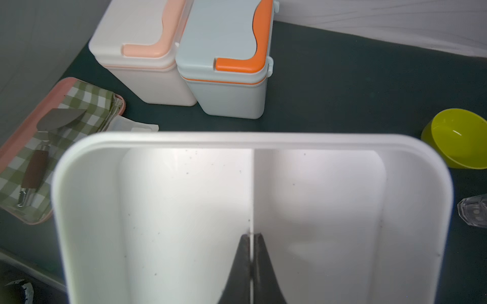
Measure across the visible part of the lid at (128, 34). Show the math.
Physical span: about 15.9 cm
Edges: (94, 34), (181, 34)
Span in pixels = 181 - 94 = 87 px
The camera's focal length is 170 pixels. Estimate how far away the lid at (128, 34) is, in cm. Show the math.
Distance from the camera = focal length * physical span / span in pixels = 170 * 15.9 / 87 = 31.1 cm
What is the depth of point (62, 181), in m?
0.073
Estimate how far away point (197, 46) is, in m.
0.284
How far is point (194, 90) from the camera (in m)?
0.315
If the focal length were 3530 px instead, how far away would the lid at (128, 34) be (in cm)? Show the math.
Distance from the camera = focal length * physical span / span in pixels = 3530 * 15.9 / 87 = 645.1 cm
